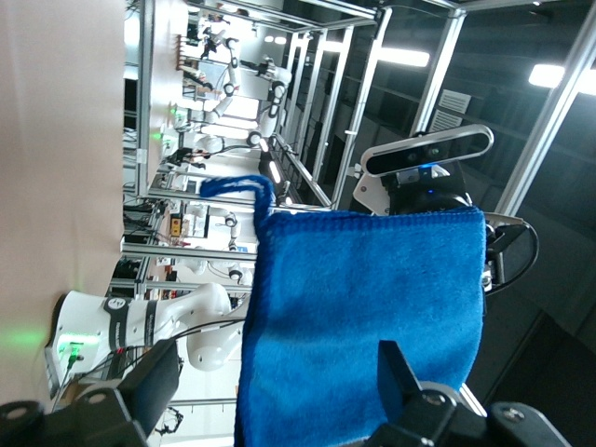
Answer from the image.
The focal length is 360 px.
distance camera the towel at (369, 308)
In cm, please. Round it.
17 centimeters.

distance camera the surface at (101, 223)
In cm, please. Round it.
116 centimeters.

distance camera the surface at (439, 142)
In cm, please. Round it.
34 centimeters.

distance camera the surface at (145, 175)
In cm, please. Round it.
210 centimeters.

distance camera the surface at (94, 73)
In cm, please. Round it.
94 centimeters.

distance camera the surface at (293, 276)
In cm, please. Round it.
16 centimeters.

